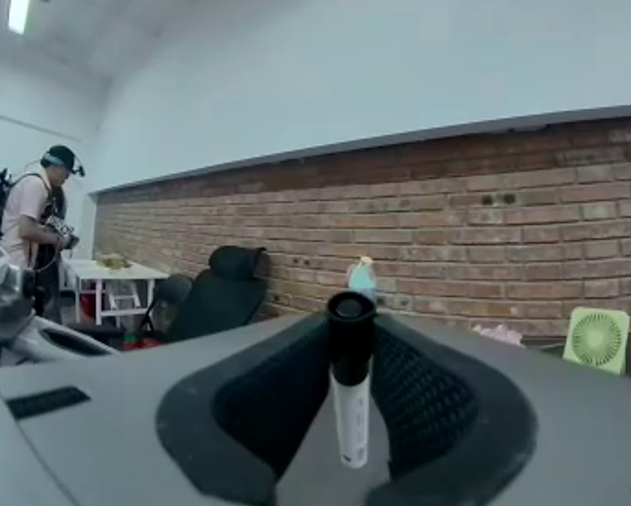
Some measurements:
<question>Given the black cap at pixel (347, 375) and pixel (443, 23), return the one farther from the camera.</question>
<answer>Pixel (443, 23)</answer>
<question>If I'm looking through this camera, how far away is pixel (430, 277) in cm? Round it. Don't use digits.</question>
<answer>Ninety-three centimetres</answer>
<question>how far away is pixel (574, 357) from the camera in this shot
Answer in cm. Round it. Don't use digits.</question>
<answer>Forty-seven centimetres</answer>
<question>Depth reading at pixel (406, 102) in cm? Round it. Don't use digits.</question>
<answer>Eighty-one centimetres</answer>
